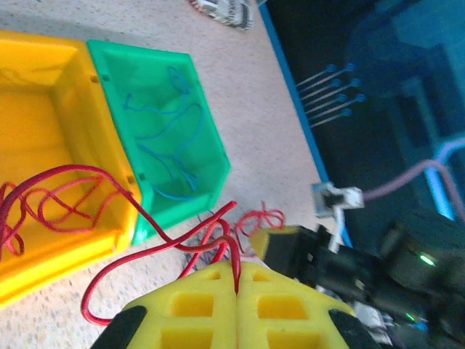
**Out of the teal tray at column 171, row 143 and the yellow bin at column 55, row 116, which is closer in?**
the yellow bin

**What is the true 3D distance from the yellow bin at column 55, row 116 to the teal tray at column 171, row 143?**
13.1 centimetres

